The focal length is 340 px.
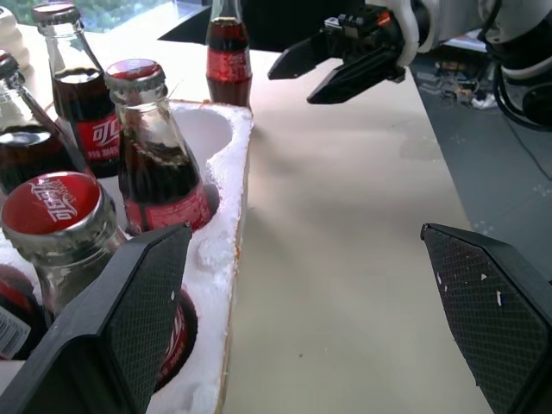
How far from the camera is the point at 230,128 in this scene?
272 millimetres

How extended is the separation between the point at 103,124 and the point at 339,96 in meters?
0.18

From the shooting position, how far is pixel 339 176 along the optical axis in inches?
15.22

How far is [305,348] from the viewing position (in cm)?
24.5

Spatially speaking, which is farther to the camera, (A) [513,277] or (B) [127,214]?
(B) [127,214]

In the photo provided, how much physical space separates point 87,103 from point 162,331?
8.49 inches

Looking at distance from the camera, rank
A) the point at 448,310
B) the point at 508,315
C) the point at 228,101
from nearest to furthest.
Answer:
the point at 508,315 < the point at 448,310 < the point at 228,101

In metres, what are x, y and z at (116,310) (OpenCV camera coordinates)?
(-0.029, 0.018, 0.060)

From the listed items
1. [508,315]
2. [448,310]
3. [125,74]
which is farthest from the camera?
[125,74]

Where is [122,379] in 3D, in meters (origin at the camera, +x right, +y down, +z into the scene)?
(-0.028, 0.031, 0.062)

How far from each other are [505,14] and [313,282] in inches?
11.18

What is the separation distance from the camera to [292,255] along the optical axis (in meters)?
0.30

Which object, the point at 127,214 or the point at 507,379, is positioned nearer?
the point at 507,379

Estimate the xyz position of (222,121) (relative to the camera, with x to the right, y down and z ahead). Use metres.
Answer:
(-0.044, -0.073, 0.279)

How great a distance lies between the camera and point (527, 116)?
33.4 centimetres

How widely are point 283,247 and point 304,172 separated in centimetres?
11.3

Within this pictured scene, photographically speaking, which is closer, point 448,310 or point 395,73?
point 448,310

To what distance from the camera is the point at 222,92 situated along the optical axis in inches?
15.60

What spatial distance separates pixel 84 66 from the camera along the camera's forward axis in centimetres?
23.2

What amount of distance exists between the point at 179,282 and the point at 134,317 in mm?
29

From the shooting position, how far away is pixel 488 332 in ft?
0.23

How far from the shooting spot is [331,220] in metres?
0.34

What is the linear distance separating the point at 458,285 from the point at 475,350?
0.01 meters
